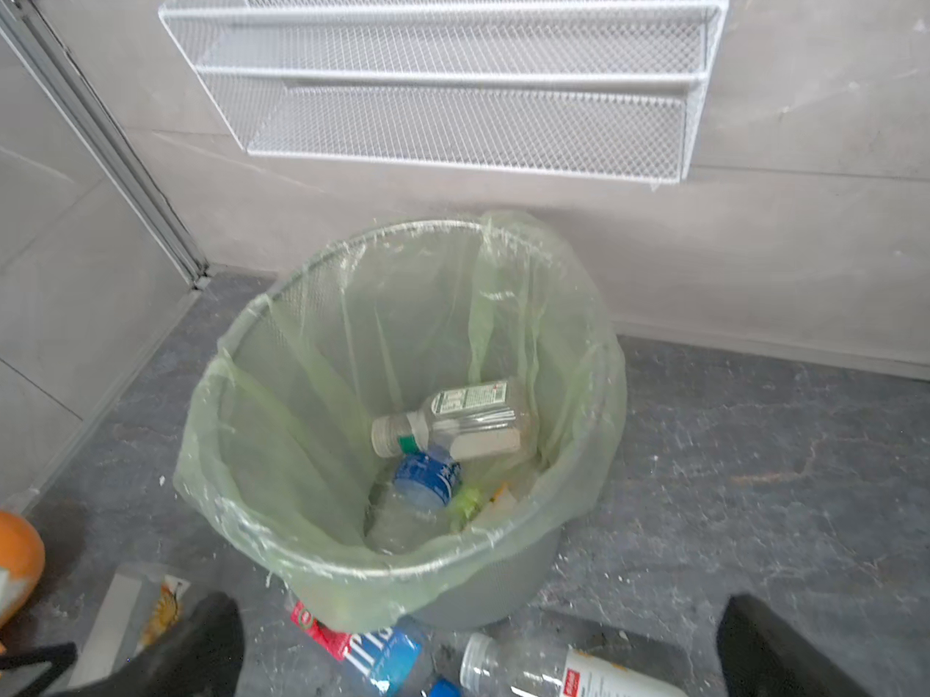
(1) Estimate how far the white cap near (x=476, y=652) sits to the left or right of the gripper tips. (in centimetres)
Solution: 1.2 centimetres left
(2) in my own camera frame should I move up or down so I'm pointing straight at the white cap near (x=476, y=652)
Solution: Down
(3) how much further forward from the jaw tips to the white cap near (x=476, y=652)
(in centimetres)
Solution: 20.4 centimetres
